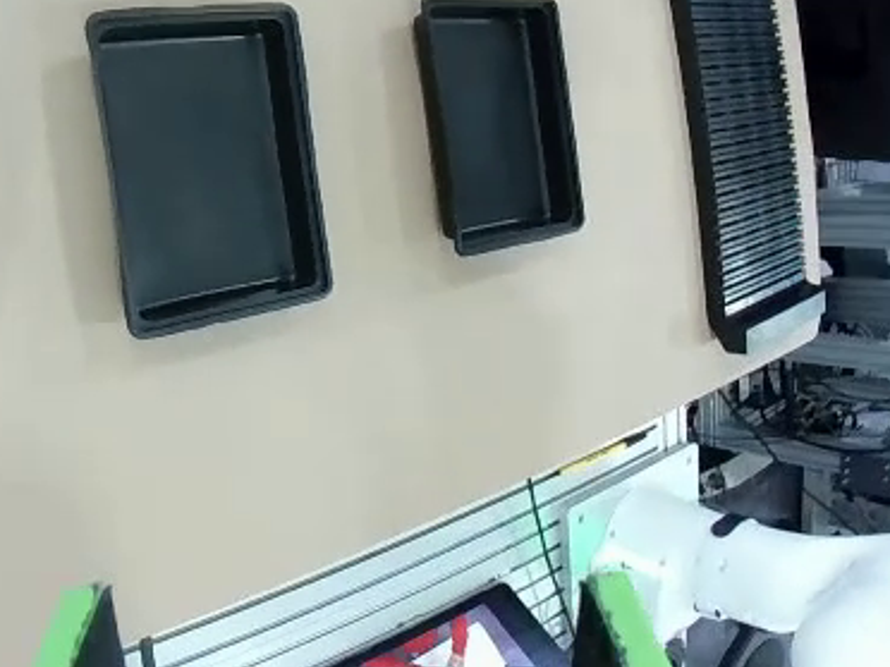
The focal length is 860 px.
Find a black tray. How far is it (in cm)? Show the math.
Position in the image: (199, 84)
Edges: (189, 10), (232, 316)
Span in pixels = √((232 − 189)² + (316 − 10)²) = 309 px
Real span ≈ 18.9 cm
Distance from the camera = focal length × real span ÷ span in pixels = 860 × 18.9 ÷ 309 = 52.6 cm
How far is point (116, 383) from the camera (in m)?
0.52
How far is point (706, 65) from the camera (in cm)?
76.8
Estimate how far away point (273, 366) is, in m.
0.57
